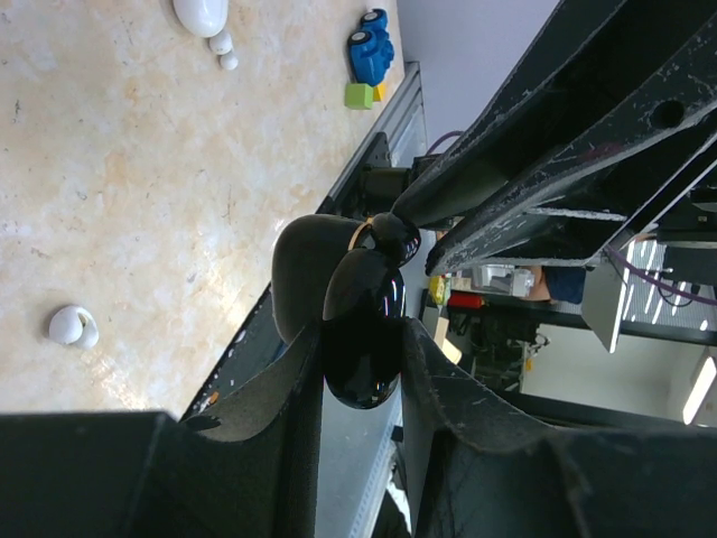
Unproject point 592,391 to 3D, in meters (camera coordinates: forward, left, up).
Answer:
(5.454, -2.662, -1.397)

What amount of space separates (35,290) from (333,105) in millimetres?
381

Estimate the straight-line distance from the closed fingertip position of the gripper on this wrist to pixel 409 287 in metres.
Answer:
0.743

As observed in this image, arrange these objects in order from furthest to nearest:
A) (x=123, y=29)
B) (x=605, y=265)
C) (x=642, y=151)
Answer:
1. (x=605, y=265)
2. (x=123, y=29)
3. (x=642, y=151)

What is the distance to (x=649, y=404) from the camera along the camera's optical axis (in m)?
5.178

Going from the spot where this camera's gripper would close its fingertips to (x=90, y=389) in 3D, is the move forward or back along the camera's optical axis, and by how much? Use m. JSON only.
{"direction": "forward", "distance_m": 0.137}

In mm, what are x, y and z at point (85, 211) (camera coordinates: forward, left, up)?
(271, 153, 32)

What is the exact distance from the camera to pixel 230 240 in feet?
1.304

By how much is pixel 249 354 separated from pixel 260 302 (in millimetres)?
49

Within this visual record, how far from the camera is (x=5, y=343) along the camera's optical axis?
23.8 centimetres

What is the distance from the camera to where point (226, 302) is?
402 millimetres

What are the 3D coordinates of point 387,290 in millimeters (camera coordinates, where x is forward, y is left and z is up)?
(129, -8, -6)

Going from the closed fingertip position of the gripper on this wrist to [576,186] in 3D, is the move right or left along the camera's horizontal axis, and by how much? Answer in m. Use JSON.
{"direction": "right", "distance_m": 0.069}

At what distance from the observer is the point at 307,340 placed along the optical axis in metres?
0.126

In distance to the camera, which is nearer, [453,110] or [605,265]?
[453,110]

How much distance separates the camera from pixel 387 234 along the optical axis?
13.9 centimetres

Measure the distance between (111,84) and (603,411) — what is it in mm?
4600

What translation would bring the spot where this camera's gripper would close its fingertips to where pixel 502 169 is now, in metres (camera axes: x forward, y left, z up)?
(0.012, -0.046, 0.052)

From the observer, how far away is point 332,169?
559mm

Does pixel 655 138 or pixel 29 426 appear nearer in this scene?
pixel 29 426

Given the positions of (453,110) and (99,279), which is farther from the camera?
(453,110)

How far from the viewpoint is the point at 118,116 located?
284mm

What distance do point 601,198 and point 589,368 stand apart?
6.170 meters

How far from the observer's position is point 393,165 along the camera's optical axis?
29.68 inches

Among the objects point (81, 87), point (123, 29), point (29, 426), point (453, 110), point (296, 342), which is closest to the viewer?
point (29, 426)

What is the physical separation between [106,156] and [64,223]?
0.047 metres

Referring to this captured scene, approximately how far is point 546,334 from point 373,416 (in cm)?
581.6
